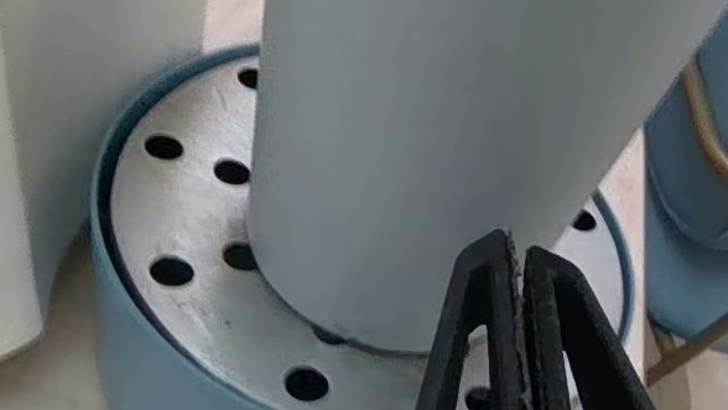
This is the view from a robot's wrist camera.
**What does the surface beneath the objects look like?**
It is a pale, beige or pinkish surface.

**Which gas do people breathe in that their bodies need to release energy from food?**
Oxygen

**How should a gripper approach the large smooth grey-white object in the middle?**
Slowly, with a gentle, even grip on its sides.

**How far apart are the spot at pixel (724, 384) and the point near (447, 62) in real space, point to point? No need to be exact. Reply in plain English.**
I get 117 centimeters.

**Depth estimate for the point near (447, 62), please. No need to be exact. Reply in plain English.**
Its depth is about 11 centimeters.

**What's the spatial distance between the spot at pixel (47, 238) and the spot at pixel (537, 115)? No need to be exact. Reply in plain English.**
Roughly 11 centimeters in a straight line.

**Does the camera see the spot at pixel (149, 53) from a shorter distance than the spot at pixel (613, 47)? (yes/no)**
No

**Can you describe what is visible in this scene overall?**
A round blue container with a silvery, perforated disc on top sits in the middle, and a large smooth grey-white object covers part of the disc. Black gripper fingers reach in from the bottom edge. More blue and pale items are partly visible at the sides.

